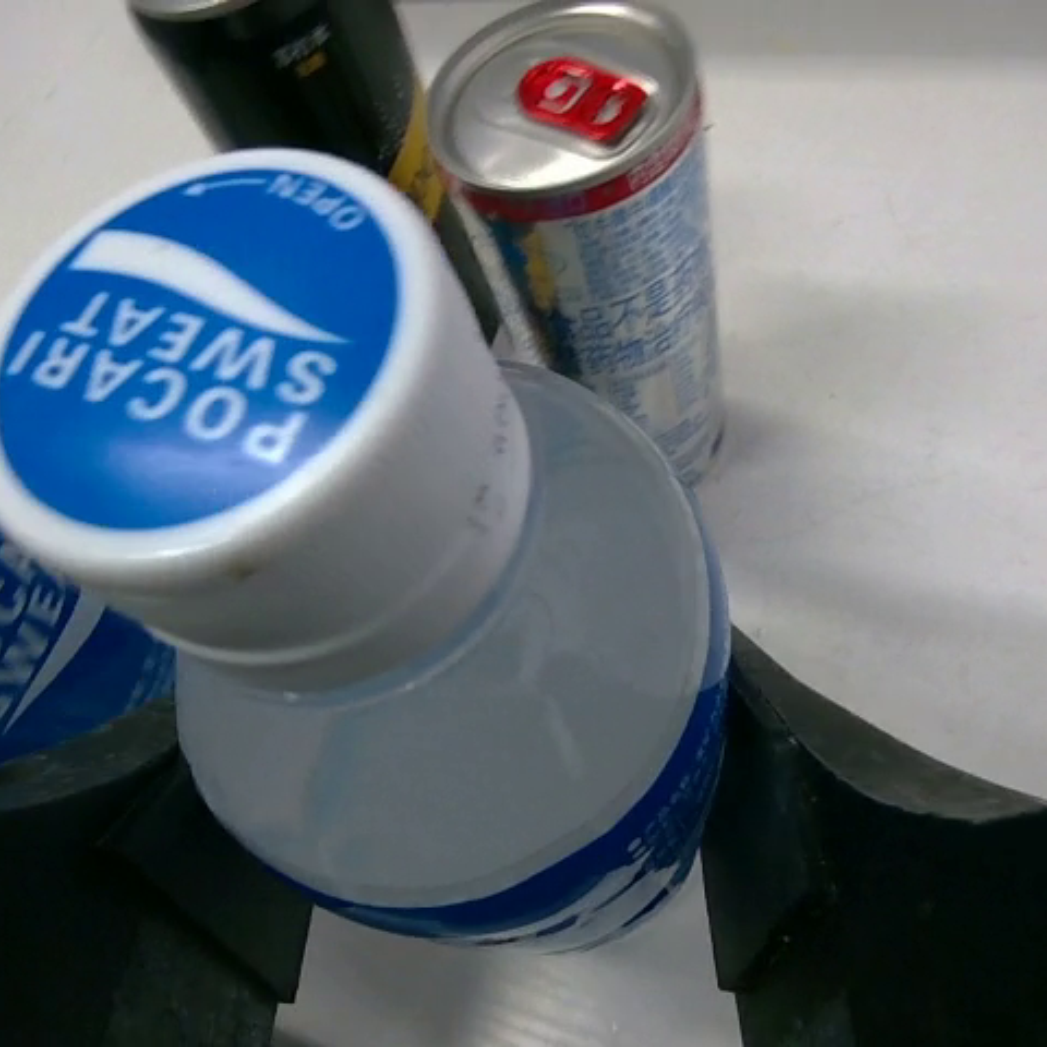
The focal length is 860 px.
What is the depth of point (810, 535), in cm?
25.1
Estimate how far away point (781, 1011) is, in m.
0.08
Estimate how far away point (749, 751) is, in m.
0.09
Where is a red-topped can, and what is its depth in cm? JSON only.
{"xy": [568, 103], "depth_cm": 15.7}
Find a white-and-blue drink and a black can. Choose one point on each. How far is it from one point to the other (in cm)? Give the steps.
White-and-blue drink: at (428, 579), depth ≈ 6.0 cm
Black can: at (313, 75), depth ≈ 18.7 cm
Offset across the image ≈ 11.0 cm
Depth offset = 18.7 - 6.0 = 12.7 cm
Straight-line distance = √(offset across the image² + depth offset²) = √(11.0² + 12.7²) = 16.8 cm
